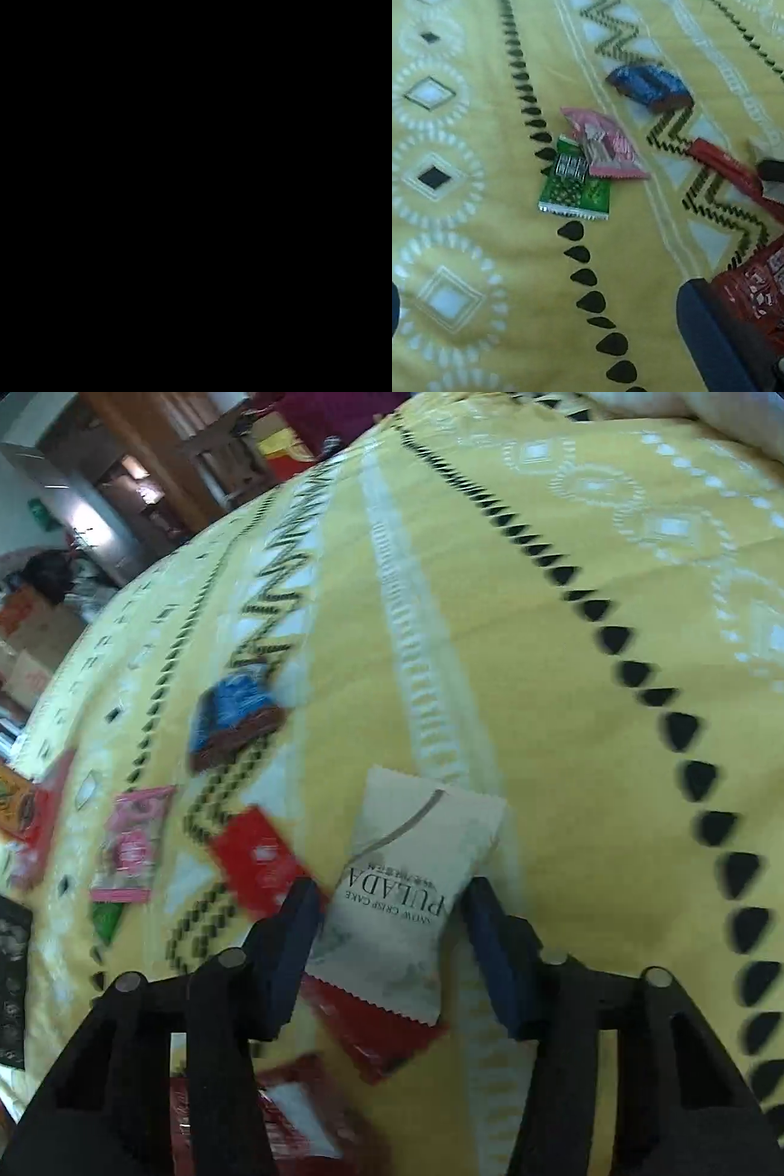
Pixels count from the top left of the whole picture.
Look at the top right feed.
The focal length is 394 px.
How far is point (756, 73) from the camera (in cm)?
41.7
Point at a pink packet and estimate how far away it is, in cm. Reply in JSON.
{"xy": [602, 146], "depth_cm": 30.4}
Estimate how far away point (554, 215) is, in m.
0.279
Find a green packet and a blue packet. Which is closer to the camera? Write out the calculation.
Green packet: pixel (575, 190), depth ≈ 28.6 cm
Blue packet: pixel (650, 85), depth ≈ 35.9 cm
Depths: 28.6 < 35.9
Closer to the camera: green packet
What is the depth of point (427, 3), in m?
0.447
